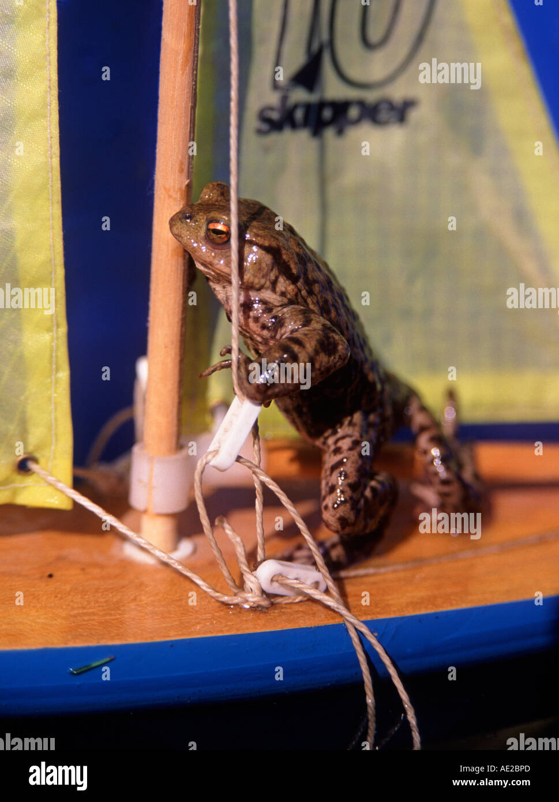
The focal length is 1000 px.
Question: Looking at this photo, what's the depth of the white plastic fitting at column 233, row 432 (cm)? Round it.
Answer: roughly 22 cm

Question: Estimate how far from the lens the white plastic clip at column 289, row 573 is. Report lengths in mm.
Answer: roughly 236 mm

